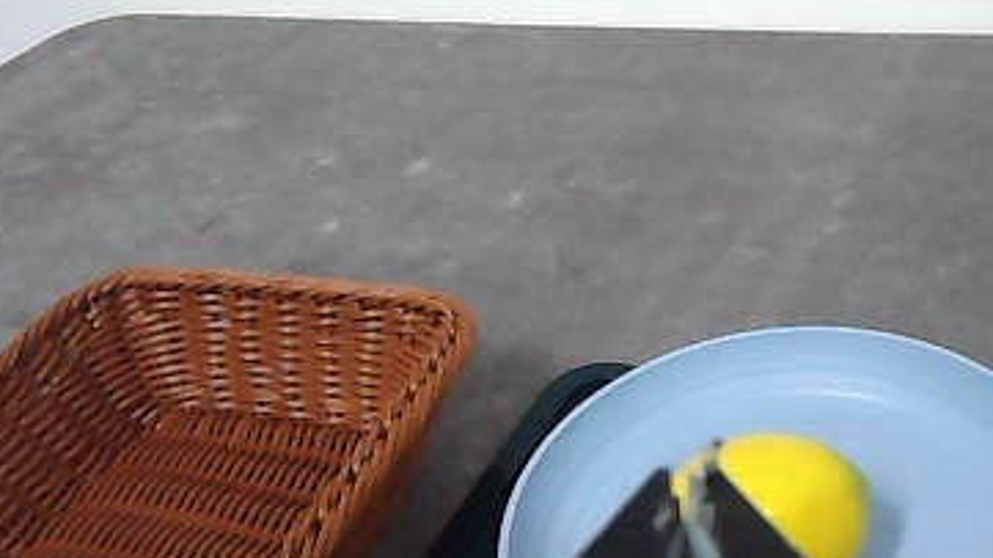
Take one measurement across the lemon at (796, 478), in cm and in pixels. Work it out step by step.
Real size ~ 5.1 cm
Edges: (749, 431), (862, 544)
Size in the image = sqrt((862 - 749)**2 + (544 - 431)**2) = 160 px
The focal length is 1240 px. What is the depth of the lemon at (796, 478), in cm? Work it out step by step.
Depth = focal length * real size / size in the image = 1240 * 5.1 / 160 = 39.5 cm
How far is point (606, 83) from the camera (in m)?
0.790
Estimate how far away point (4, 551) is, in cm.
47.8
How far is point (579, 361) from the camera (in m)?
0.554
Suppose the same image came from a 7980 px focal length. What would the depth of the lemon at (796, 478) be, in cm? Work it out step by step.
Depth = focal length * real size / size in the image = 7980 * 5.1 / 160 = 254.4 cm
